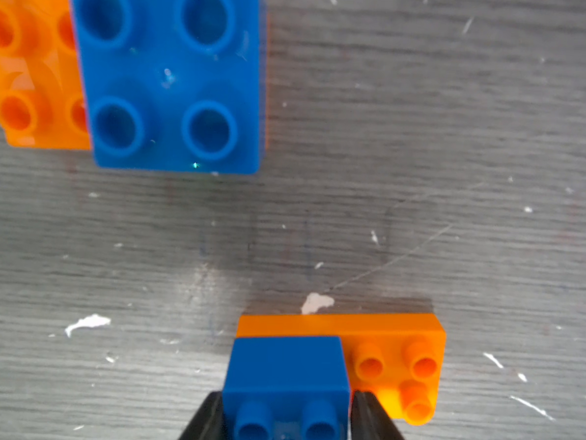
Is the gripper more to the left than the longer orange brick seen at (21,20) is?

Nope

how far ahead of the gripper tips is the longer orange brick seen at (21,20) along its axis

Roughly 1.5cm ahead of the tips.

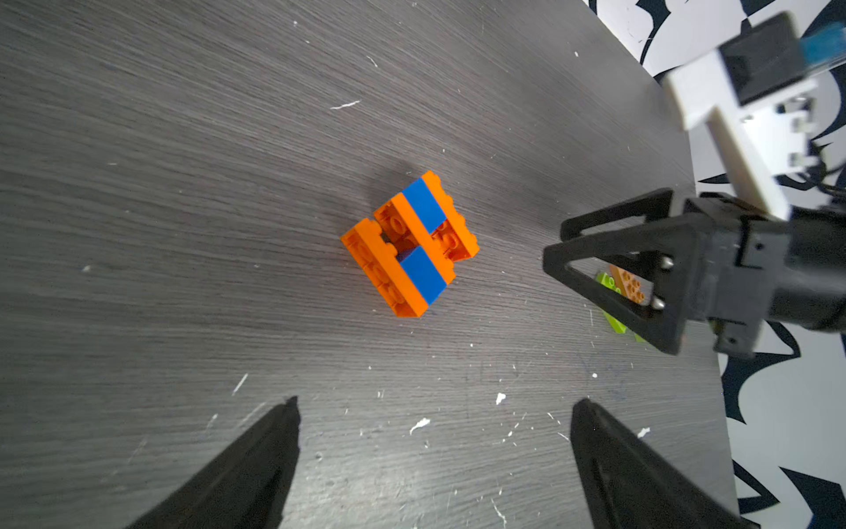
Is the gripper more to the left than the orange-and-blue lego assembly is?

Nope

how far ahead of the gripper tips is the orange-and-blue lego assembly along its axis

Roughly 9.7cm ahead of the tips.

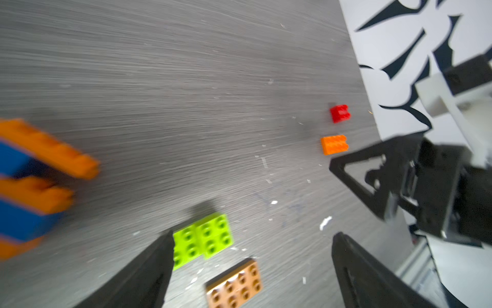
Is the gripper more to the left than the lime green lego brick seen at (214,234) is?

Nope

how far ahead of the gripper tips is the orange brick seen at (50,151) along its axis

Roughly 5.4cm ahead of the tips.

